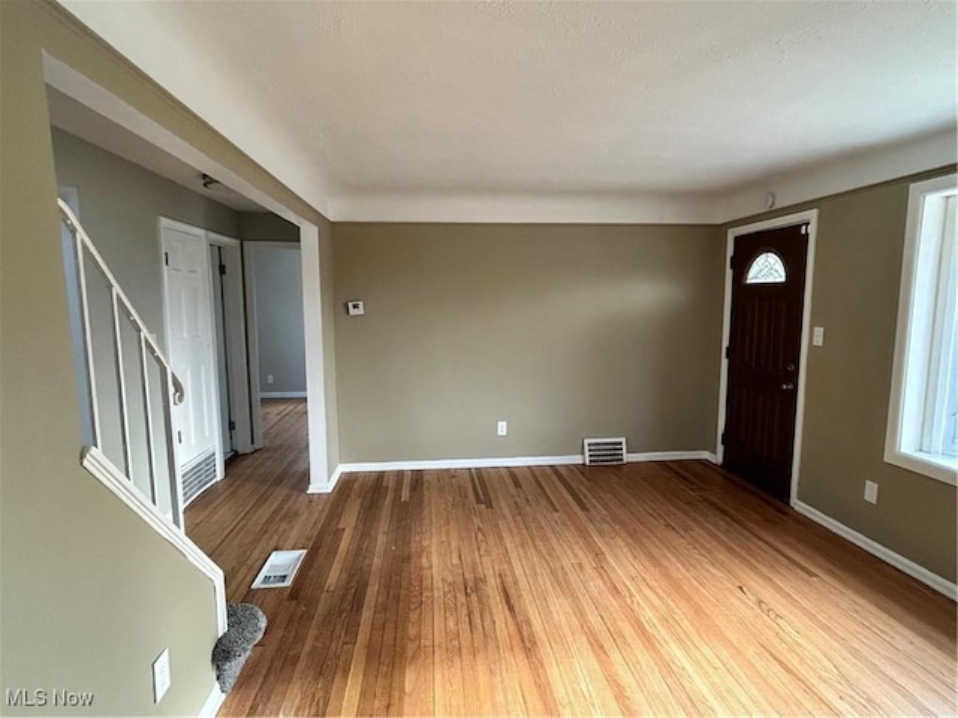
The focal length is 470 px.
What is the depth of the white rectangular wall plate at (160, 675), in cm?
141.7
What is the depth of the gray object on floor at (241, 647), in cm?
186.1
